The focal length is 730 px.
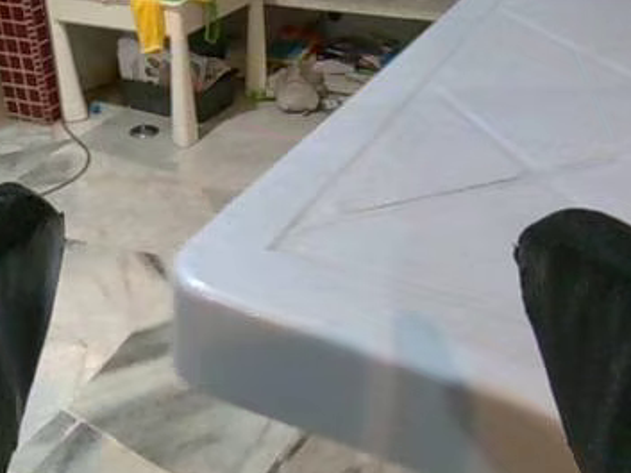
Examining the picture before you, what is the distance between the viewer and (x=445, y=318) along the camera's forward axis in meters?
0.211

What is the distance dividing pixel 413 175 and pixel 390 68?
0.377 feet

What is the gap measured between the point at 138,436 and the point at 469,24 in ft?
2.767

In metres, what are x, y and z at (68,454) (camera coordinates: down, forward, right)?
(0.326, 1.054, -0.368)

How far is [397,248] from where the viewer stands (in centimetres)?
24.3

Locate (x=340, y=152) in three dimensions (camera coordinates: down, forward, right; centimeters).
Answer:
(-3.4, 29.6, 0.9)

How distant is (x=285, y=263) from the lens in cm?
23.1

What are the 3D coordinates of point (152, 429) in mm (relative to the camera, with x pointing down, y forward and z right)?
(295, 1096, -249)

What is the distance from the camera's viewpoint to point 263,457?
1.055m

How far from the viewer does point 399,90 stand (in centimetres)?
35.9

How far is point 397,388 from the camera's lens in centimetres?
19.7

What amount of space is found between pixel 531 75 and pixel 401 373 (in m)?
0.241

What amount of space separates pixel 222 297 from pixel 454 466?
79mm

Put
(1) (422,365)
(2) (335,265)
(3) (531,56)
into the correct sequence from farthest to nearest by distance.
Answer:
(3) (531,56) → (2) (335,265) → (1) (422,365)

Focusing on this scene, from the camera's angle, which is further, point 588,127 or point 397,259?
point 588,127

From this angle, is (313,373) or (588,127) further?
(588,127)

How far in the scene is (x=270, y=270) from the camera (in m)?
0.228

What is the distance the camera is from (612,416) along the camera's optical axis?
85 mm

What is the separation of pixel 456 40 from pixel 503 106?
100 mm

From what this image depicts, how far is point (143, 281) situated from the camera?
140.1 cm

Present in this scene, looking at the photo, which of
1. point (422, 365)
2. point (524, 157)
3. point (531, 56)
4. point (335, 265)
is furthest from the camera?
point (531, 56)

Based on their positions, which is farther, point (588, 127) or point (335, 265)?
point (588, 127)

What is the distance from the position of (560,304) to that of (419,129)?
0.755ft
